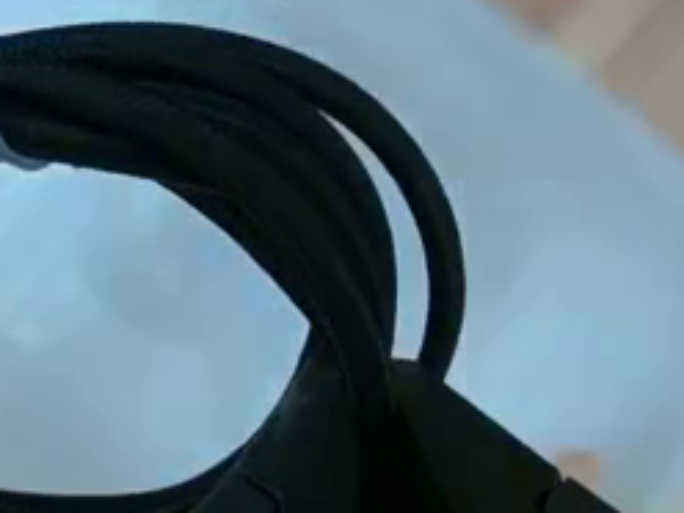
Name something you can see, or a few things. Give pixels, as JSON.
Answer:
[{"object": "black coiled cable", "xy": [53, 290]}]

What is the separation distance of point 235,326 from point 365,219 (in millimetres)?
91

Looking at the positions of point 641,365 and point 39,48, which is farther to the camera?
point 641,365

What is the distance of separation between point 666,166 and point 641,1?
0.04m

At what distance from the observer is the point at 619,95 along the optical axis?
19.6 cm

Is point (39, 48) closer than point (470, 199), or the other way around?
point (39, 48)

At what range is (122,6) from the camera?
0.18 m

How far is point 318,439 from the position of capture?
0.267 ft

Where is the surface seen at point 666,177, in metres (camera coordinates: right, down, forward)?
(0.069, -0.017, 0.198)

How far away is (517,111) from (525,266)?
3.3 cm

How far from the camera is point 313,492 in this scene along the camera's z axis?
71 mm

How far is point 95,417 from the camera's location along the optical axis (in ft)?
0.64

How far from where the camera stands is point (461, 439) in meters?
0.08

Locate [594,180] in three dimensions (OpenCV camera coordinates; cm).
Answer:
(5.3, -1.6, 19.6)

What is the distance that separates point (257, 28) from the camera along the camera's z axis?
184 millimetres

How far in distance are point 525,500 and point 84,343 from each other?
139mm

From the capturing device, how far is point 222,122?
10.0 centimetres
